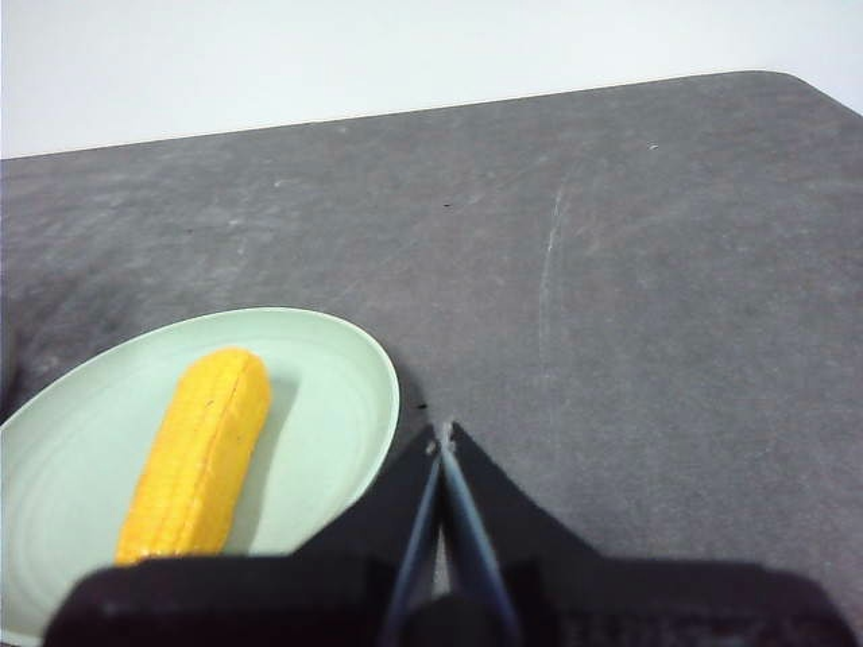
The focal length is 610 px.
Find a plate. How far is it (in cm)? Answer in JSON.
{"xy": [76, 444], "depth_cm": 31.5}
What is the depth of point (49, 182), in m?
0.71
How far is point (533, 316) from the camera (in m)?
0.37
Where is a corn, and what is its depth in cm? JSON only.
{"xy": [190, 484], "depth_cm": 23.8}
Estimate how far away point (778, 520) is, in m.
0.23
